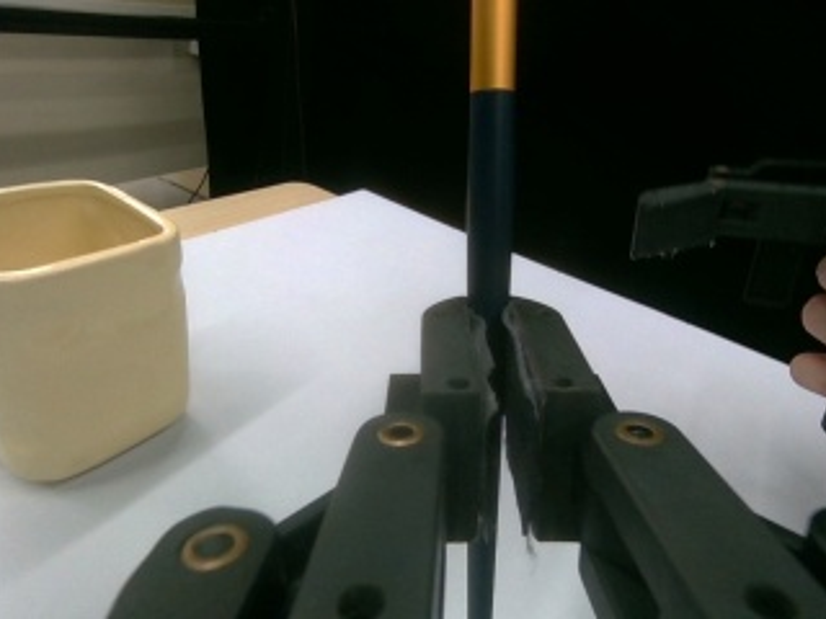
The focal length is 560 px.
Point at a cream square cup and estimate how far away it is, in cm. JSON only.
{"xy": [47, 321], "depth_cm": 20.8}
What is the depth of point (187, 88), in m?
1.624
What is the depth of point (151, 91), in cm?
153.5
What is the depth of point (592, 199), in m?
0.979
